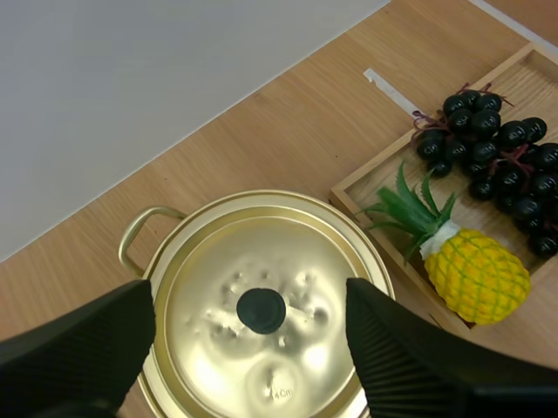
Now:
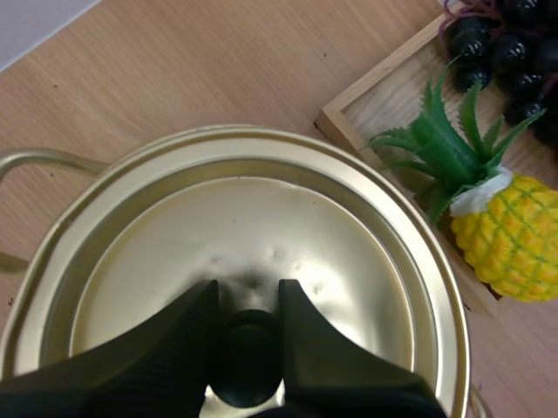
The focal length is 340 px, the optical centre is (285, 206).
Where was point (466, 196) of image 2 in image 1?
[428, 243]
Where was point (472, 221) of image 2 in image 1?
[433, 260]
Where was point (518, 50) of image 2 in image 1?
[461, 149]
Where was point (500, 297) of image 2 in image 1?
[472, 325]
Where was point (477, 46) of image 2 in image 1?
[434, 147]
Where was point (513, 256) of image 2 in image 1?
[462, 283]
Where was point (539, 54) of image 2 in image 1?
[474, 151]
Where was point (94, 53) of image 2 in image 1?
[190, 159]
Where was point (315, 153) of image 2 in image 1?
[315, 209]
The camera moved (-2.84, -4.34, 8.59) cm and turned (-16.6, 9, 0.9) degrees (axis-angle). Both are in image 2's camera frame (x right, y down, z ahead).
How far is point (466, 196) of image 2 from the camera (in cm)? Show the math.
Same point in image 1: (428, 243)
Lens distortion: small
With the camera's turn undone = (428, 243) rotated by (16.6, -9, -0.9) degrees = (369, 142)
Shift in x = 369 − 466 = -97 px
Pixels from centre = 369 − 285 = 84 px
Depth = (focal length × move right − pixels from centre × move ahead) / shift = (340 × (-2.84) − 84 × 8.59) / (-97) = (-965.6 − 721.56) / (-97) = -1687.16 / (-97) = 17.4 cm
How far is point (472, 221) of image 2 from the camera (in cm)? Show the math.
Same point in image 1: (433, 260)
Lens distortion: small
With the camera's turn undone = (433, 260) rotated by (16.6, -9, -0.9) degrees = (373, 159)
Shift in x = 373 − 472 = -99 px
Pixels from centre = 373 − 285 = 88 px
Depth = (focal length × move right − pixels from centre × move ahead) / shift = (340 × (-2.84) − 88 × 8.59) / (-99) = (-965.6 − 755.92) / (-99) = -1721.52 / (-99) = 17.4 cm
